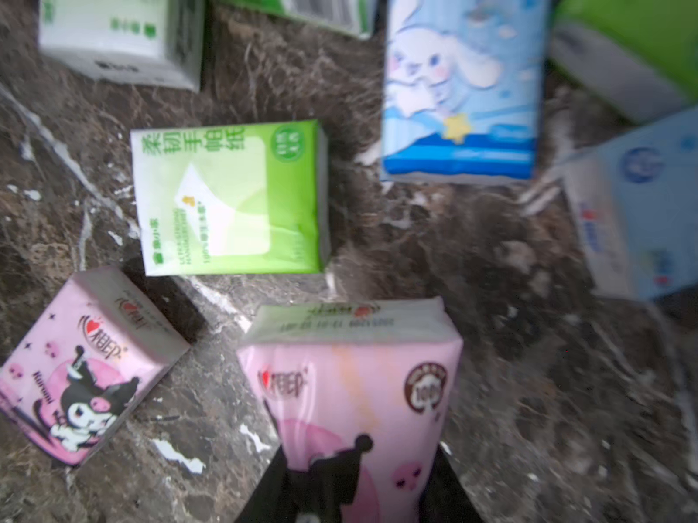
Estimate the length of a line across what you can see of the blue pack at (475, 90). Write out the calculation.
Physical size ≈ 5.2 cm
Edge pixels: (384, 86), (542, 93)
Size in pixels = √((542 - 384)² + (93 - 86)²) = 158 px
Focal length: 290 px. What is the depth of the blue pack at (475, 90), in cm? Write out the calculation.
Depth = focal length × physical size / size in pixels = 290 × 5.2 / 158 = 9.5 cm
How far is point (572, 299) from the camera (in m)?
0.126
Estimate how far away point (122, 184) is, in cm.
14.3
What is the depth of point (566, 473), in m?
0.135
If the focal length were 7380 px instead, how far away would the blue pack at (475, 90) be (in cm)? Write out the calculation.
Depth = focal length × physical size / size in pixels = 7380 × 5.2 / 158 = 242.9 cm
